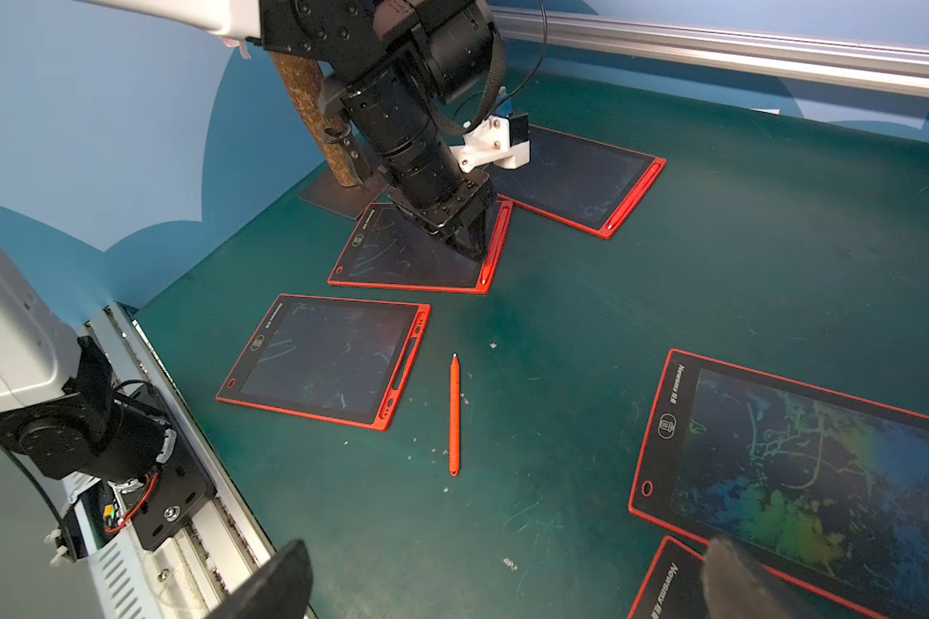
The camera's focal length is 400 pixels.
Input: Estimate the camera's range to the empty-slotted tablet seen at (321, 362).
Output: The camera is 18.1 in from the empty-slotted tablet seen at (321, 362).
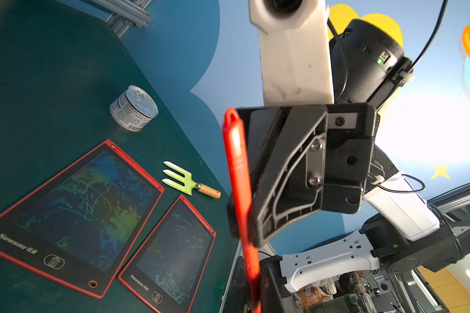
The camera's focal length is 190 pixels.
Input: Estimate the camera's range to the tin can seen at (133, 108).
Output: The camera is 15.1 in from the tin can seen at (133, 108).
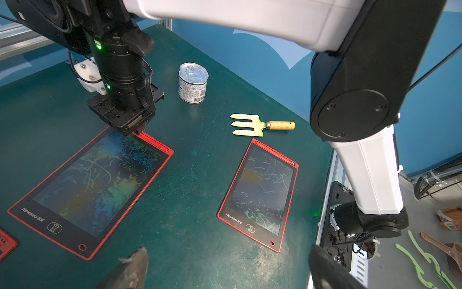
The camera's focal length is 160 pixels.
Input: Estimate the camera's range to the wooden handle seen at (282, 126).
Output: The camera is 18.4 in from the wooden handle seen at (282, 126).
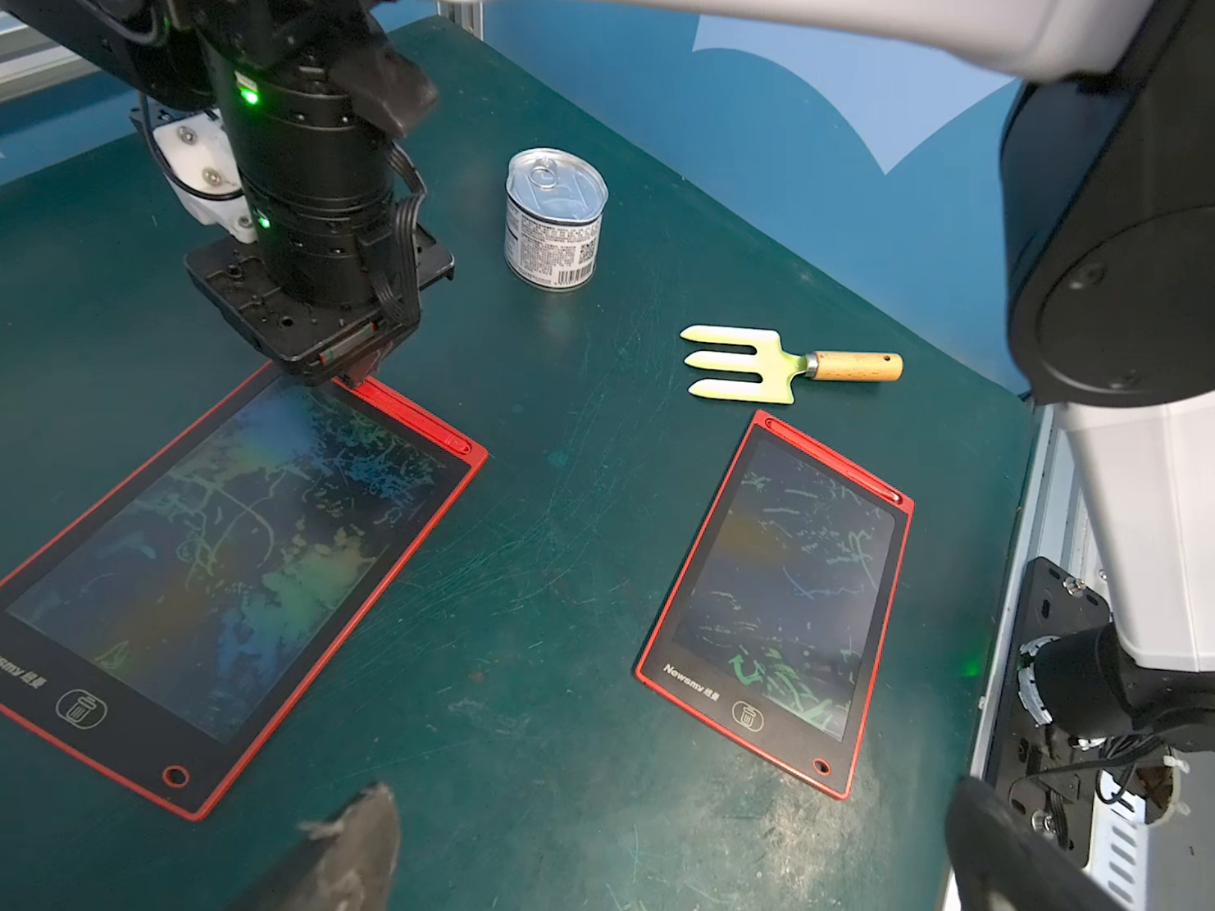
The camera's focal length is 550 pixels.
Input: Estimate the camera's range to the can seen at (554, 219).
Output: The camera is 15.2 in from the can seen at (554, 219).
